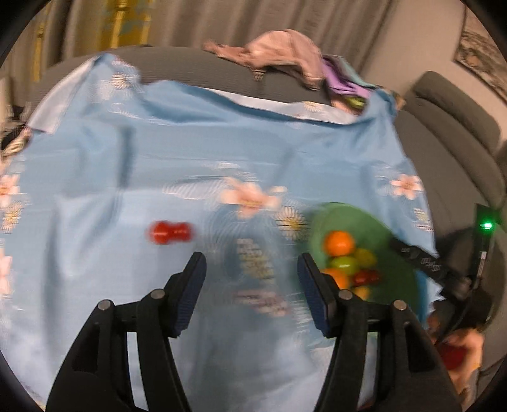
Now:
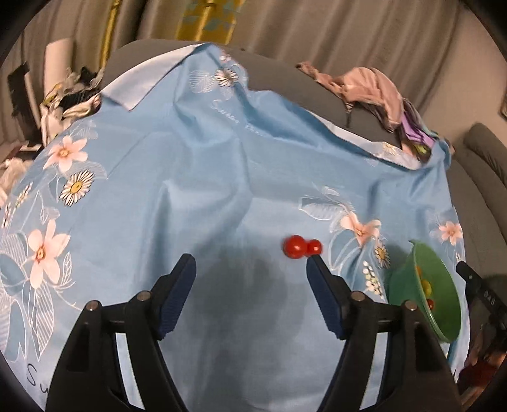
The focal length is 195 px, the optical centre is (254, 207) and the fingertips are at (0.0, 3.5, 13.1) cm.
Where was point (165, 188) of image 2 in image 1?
[56, 201]
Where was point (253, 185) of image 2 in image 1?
[132, 179]
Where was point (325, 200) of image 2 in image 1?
[212, 177]
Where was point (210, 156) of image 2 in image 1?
[100, 161]
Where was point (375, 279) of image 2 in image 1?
[259, 259]
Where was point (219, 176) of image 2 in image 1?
[101, 178]
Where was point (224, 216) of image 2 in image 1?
[96, 216]
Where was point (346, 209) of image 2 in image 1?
[234, 182]
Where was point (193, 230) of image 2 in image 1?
[72, 234]
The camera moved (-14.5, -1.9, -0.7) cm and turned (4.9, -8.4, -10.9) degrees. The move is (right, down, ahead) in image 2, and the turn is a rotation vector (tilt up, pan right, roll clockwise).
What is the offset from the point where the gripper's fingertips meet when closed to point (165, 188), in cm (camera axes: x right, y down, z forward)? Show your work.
Match in image 1: (56, 201)
Lens distortion: too large to triangulate
Estimated depth ≈ 22.2 cm
Right of the camera ≈ -10.9 cm
Down from the camera ≈ -2.4 cm
From the fingertips = (right, down, depth) - fingertips = (-10.9, -2.4, 22.2) - (0.0, 3.5, 13.1) = (-10.9, -5.9, 9.1) cm
Between the fingers? no
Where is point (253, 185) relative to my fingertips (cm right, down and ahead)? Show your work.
Match in image 1: (132, 179)
Lens distortion: too large to triangulate
Estimated depth ≈ 30.4 cm
Right of the camera = (x - centre x) * depth / focal length = (253 - 254) * 30.4 / 195 = -0.2 cm
Down from the camera = (y - centre y) * depth / focal length = (185 - 207) * 30.4 / 195 = -3.4 cm
From the fingertips = (right, down, depth) - fingertips = (-0.2, -3.4, 30.4) - (0.0, 3.5, 13.1) = (-0.2, -6.9, 17.3) cm
Between the fingers? no
